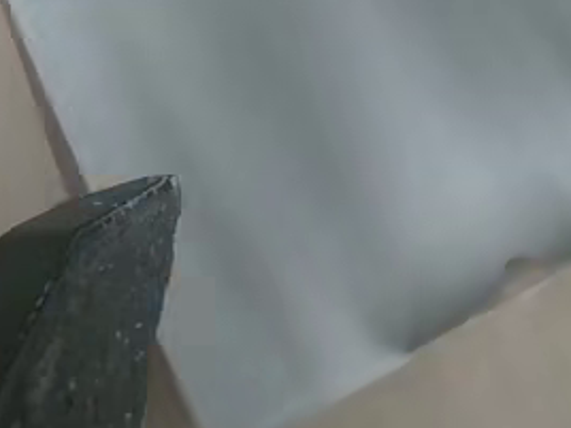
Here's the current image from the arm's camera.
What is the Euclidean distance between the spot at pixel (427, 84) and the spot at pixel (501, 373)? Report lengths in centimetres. Approximately 6.7 cm.
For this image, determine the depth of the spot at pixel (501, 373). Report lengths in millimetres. Depth: 173 mm.
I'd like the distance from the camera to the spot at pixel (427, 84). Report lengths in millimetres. Maybe 191 mm.
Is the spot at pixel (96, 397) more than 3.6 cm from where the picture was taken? yes
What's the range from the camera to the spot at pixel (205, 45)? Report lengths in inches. It's about 6.5 in away.
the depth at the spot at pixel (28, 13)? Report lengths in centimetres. 15.0 cm, roughly.
